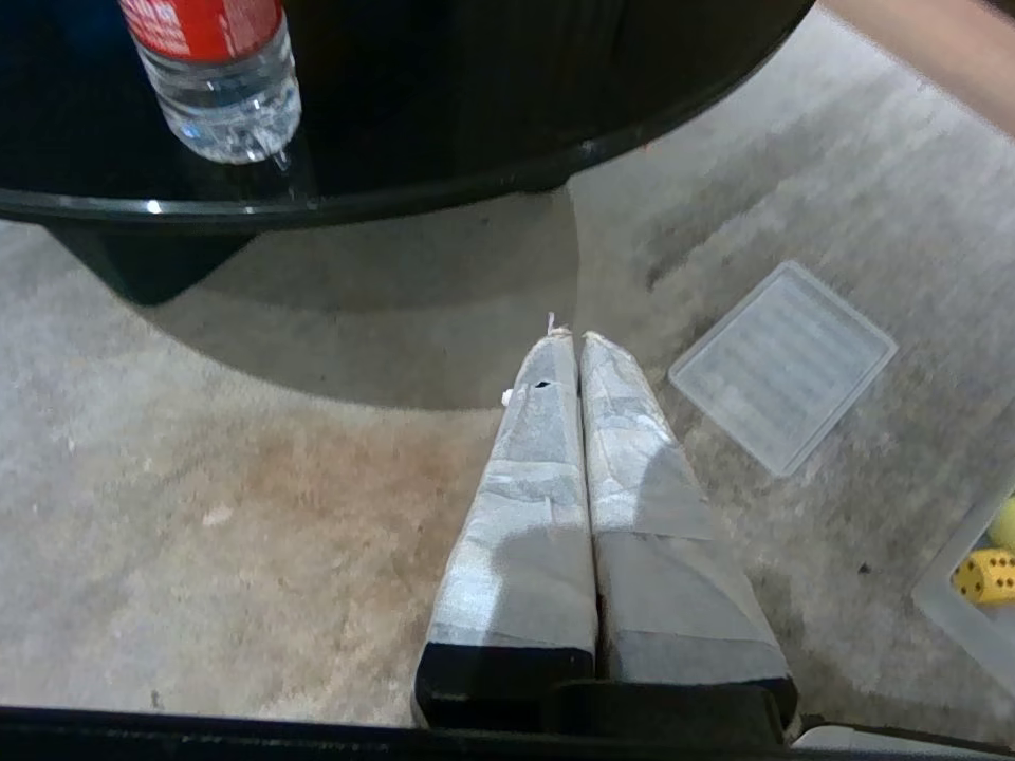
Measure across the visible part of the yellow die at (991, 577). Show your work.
True span ≈ 5.6 cm
Endpoints: (991, 549), (991, 604)
Apparent span = 604 - 549 = 55 px
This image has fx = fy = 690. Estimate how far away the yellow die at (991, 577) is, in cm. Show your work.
Distance from the camera = focal length × true span / apparent span = 690 × 5.6 / 55 = 70.3 cm
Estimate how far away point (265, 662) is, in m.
0.64
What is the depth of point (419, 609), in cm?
67.4
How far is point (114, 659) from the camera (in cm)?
62.6
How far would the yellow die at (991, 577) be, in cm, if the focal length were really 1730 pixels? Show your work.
Distance from the camera = focal length × true span / apparent span = 1730 × 5.6 / 55 = 176.1 cm
